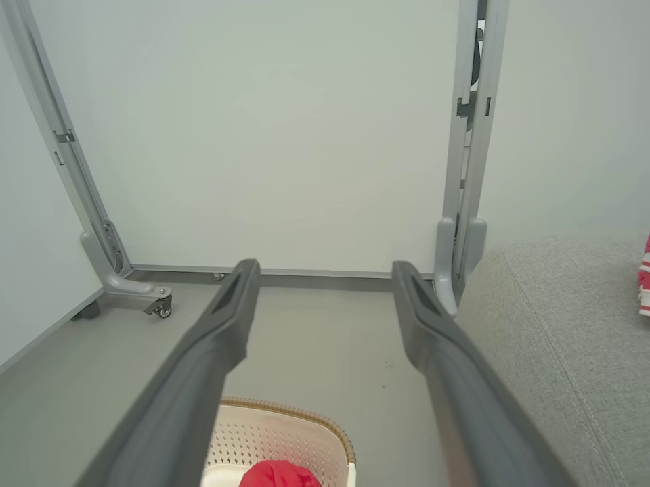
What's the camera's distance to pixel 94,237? 862 millimetres
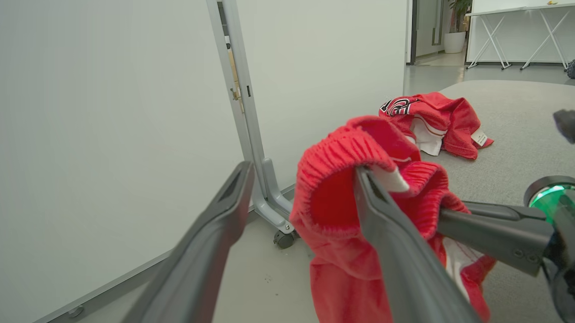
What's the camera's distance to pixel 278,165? 935 millimetres
